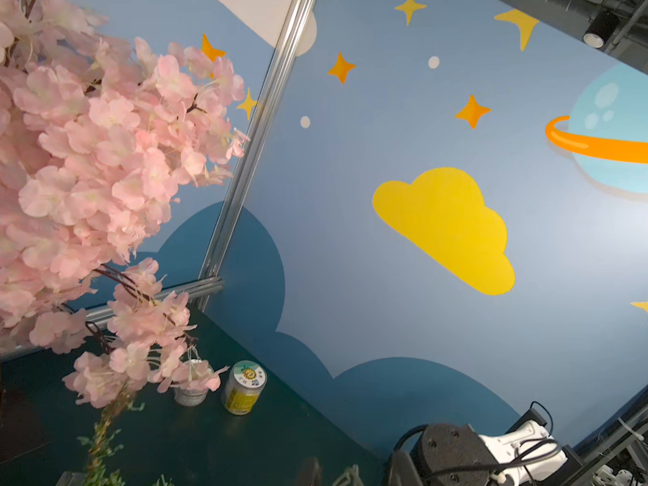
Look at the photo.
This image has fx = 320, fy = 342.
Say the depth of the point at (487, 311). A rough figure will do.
0.66 m

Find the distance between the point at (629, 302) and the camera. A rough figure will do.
0.56 m

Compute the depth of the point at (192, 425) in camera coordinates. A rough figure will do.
0.64 m

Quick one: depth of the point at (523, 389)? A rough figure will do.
0.65 m

